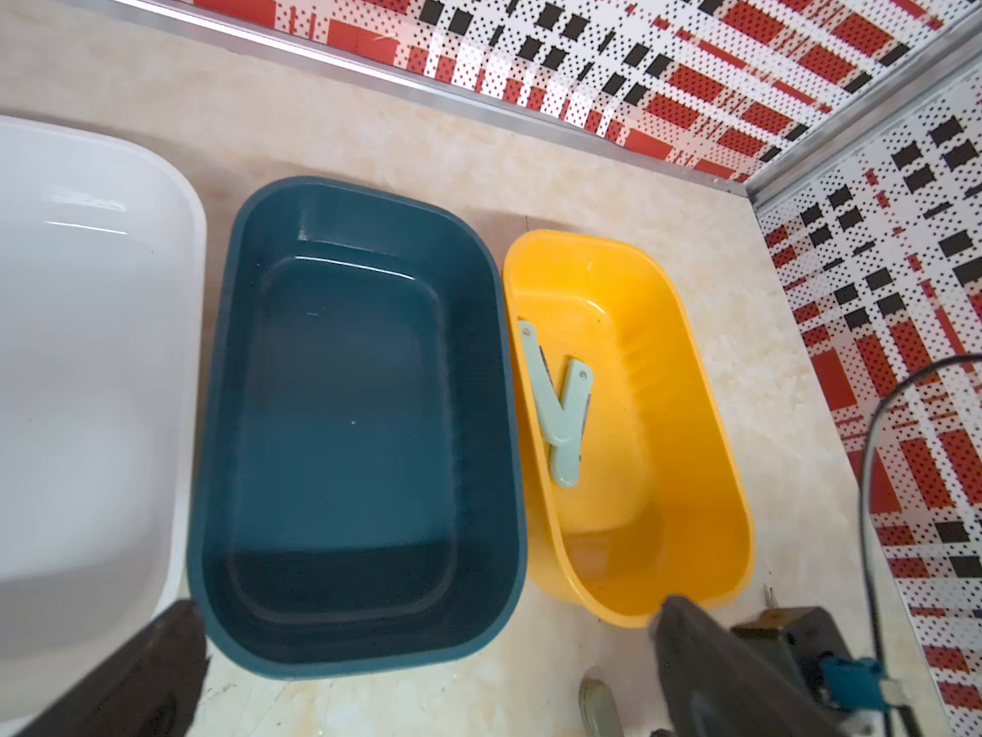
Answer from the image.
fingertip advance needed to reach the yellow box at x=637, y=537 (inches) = 7.7
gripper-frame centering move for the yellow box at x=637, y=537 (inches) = 6.2 right, 7.4 down
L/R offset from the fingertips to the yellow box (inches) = 6.2 right
